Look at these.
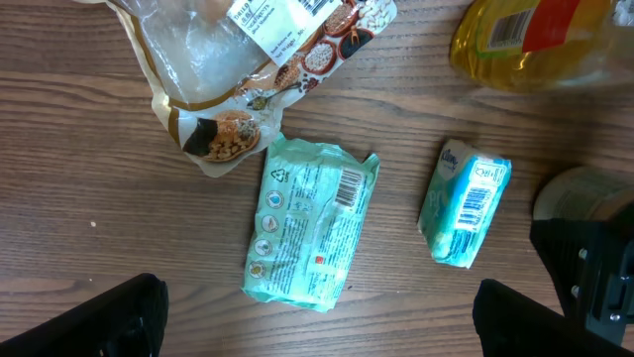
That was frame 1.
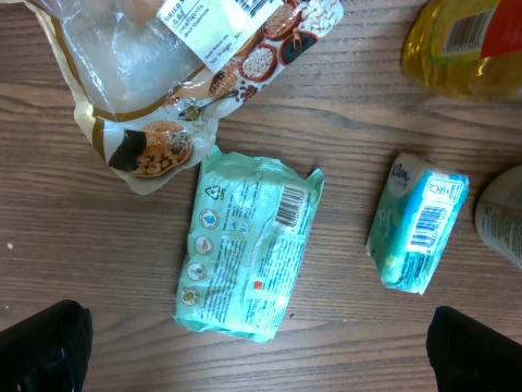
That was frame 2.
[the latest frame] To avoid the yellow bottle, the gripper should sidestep left.
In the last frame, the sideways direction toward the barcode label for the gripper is right.
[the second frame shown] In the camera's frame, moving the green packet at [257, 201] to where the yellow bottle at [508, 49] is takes 3.6 inches right, 2.3 inches up and 3.5 inches back.
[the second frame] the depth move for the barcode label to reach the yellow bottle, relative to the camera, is closer
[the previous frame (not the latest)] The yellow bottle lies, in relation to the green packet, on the right side of it in the image.
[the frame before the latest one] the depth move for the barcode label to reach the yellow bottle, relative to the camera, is closer
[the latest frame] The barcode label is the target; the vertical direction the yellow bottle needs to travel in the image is down.
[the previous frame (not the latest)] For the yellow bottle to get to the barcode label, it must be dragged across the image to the left.
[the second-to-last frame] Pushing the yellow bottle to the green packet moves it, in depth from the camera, farther
